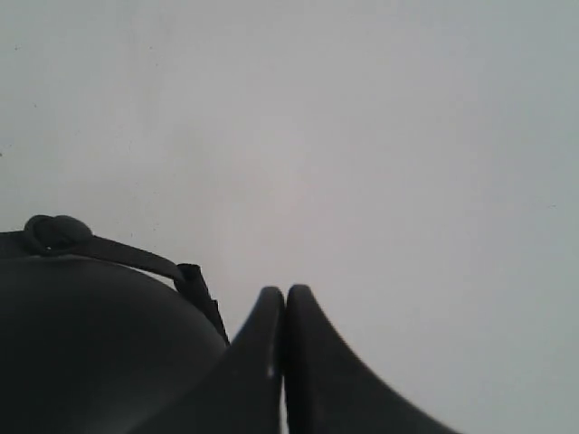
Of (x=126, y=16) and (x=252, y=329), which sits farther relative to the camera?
(x=126, y=16)

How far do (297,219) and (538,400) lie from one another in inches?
15.60

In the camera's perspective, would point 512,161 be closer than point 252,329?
No

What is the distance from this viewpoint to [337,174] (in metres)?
0.58

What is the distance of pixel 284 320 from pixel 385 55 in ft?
1.63

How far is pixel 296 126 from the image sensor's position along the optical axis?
57.9 cm

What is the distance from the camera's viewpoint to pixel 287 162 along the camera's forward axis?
593 mm

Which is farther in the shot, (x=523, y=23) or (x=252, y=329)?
(x=523, y=23)

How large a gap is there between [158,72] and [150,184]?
15.2cm

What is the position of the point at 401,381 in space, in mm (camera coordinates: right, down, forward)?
(159, 257, 632)

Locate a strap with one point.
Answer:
(137, 256)

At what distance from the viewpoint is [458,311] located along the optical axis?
58.9cm

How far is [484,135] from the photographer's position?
0.54 meters

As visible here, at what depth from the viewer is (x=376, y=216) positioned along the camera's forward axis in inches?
23.04

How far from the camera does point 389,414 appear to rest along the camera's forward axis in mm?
64

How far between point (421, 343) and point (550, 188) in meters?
0.26

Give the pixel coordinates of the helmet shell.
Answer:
[91,344]

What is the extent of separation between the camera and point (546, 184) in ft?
1.75

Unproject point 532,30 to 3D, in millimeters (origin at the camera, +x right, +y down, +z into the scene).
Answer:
(271, -187, 501)
